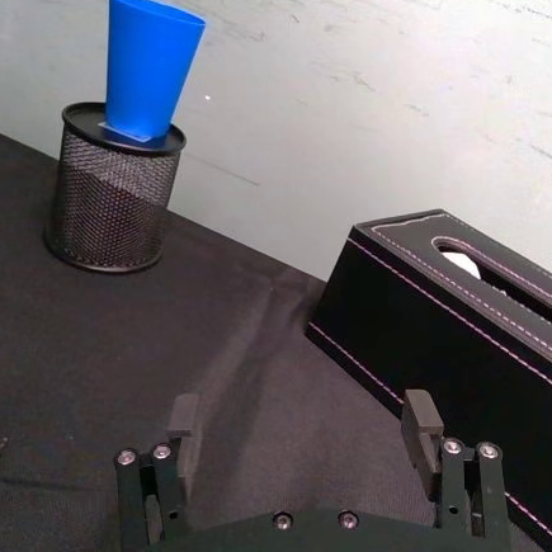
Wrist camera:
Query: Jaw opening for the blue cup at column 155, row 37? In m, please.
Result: 0.050 m
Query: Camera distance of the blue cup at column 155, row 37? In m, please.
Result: 0.306 m
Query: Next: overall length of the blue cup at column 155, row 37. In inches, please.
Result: 3.7 in
